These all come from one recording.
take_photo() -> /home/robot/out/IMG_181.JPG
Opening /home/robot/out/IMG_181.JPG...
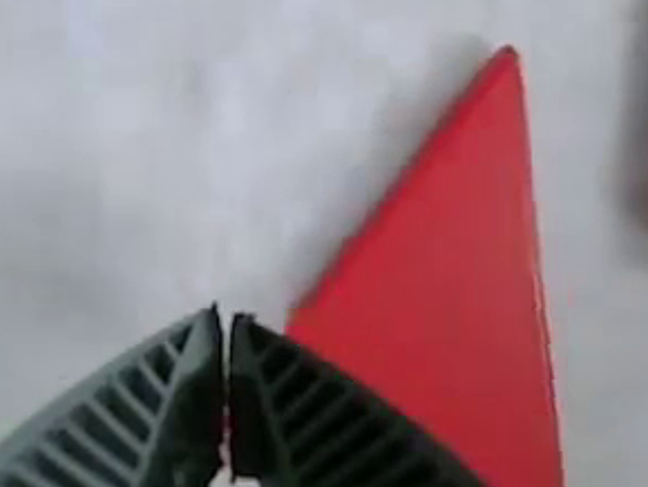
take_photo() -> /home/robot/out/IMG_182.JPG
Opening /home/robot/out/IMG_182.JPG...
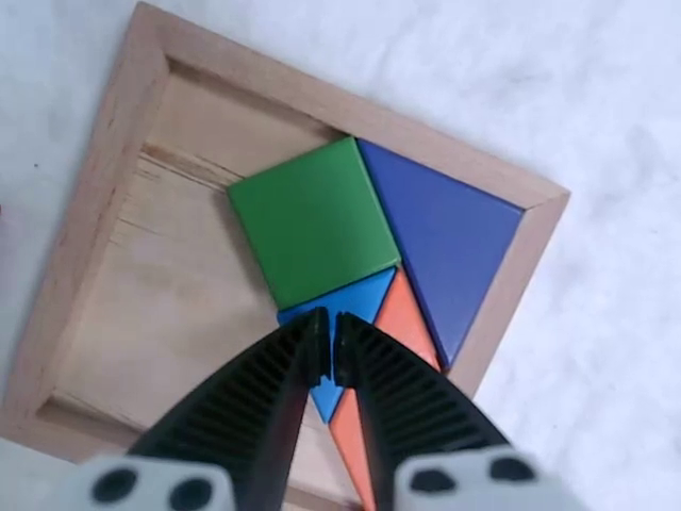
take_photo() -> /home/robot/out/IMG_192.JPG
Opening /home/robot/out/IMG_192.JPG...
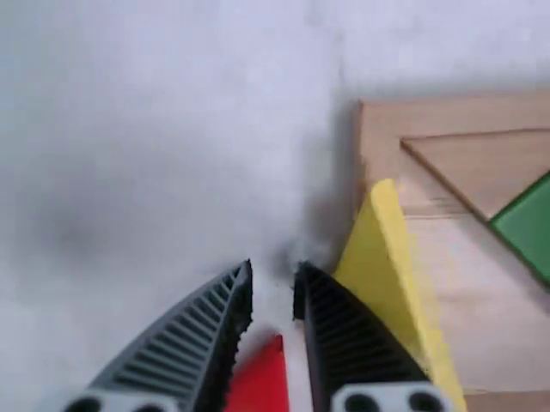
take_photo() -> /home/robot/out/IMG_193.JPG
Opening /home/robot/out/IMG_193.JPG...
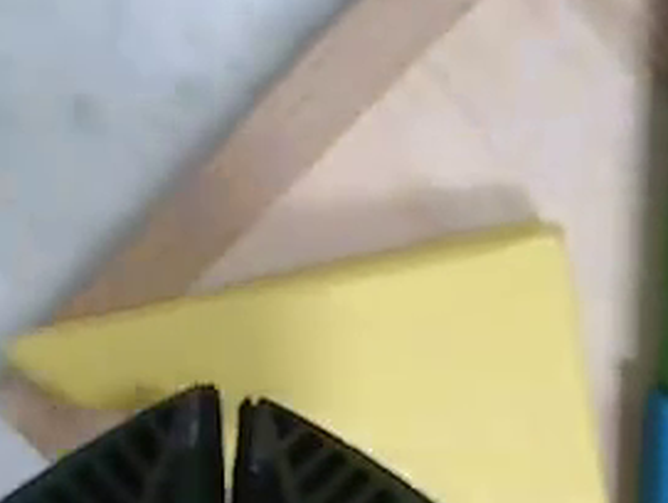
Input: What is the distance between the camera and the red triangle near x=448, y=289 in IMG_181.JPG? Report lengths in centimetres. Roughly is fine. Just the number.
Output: 14
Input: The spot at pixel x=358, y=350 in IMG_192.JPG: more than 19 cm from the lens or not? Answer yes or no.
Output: no
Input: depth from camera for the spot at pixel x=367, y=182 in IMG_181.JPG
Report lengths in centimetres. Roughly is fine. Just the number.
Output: 14
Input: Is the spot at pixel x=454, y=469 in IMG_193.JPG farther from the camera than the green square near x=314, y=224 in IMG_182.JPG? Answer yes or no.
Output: yes
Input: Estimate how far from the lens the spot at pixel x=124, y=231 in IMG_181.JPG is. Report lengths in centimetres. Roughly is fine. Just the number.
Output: 14
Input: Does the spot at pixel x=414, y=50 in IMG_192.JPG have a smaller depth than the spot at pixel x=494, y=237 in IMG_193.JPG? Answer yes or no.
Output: yes
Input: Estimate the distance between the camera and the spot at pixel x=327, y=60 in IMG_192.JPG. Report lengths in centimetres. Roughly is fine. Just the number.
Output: 10
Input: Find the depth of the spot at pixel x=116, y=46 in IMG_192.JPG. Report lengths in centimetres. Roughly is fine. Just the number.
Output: 9
